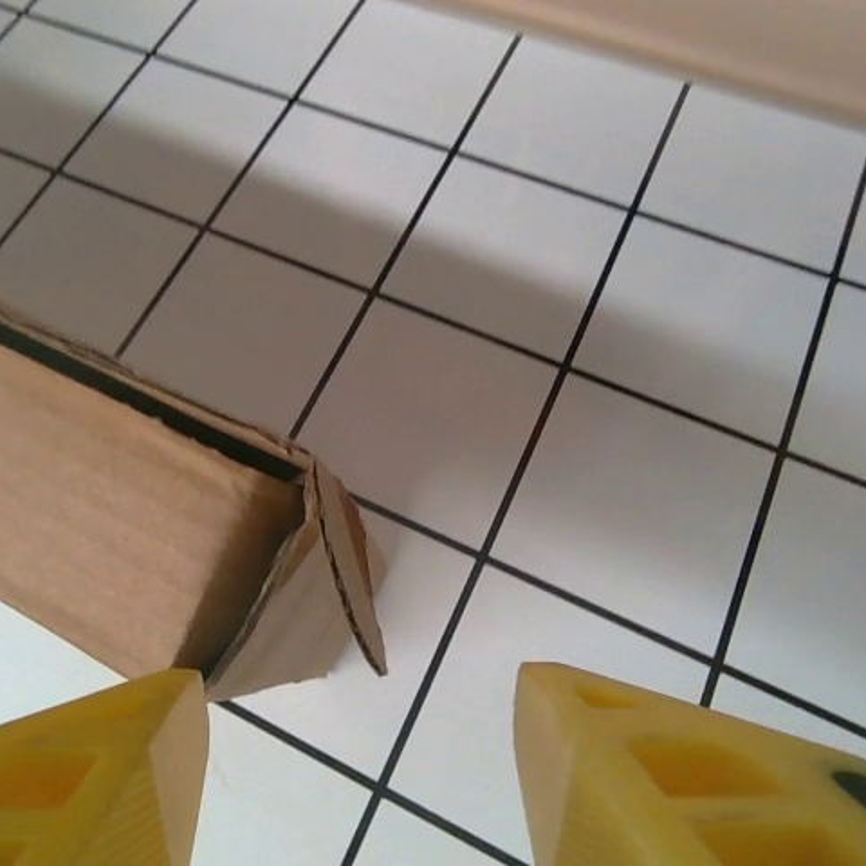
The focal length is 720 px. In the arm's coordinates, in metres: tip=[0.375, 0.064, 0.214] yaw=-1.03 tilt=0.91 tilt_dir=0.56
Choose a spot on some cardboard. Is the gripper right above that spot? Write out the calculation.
Cardboard: pixel (154, 527)
Going straight down, the gripper lands at: (375, 752)
Gap right in the image ≈ -0.040 m
Gap up in the image ≈ 0.036 m
Image right, in the arm's axes = (cos(yaw), sin(yaw)) = (cos(-1.03), sin(-1.03)) = (0.515, -0.857)
Image up, in the arm's axes = (-sin(yaw), cos(yaw)) = (0.857, 0.515)
Move = gap right · image right + gap up · image up = -0.040 · (0.515, -0.857) + 0.036 · (0.857, 0.515) = (0.010, 0.053) m
Target = tip + move = (0.375, 0.064) + (0.010, 0.053) = (0.385, 0.117) m
Length of the move = √(0.010² + 0.053²) = 0.054 m
Lined up (within 0.02 m)? 0.054 ≥ 0.02, so no
